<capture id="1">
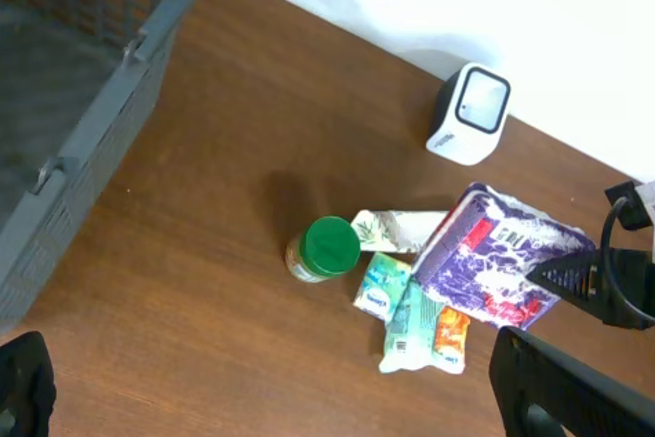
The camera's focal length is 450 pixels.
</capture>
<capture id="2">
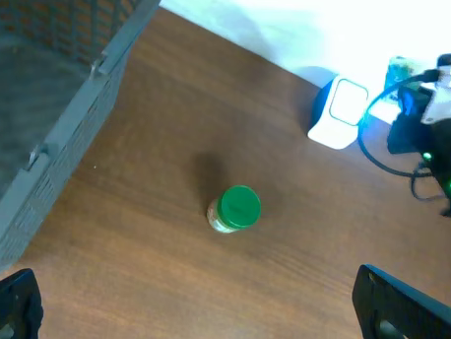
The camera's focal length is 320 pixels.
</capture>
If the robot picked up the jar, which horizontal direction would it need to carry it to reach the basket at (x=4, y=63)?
Left
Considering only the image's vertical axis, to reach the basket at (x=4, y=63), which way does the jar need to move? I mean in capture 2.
Up
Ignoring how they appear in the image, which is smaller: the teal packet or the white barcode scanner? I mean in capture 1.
The teal packet
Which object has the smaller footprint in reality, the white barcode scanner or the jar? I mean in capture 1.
The jar
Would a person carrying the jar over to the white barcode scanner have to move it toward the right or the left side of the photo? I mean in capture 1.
Right
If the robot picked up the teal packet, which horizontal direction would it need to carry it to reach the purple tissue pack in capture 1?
Right
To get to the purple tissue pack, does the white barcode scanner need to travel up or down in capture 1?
Down
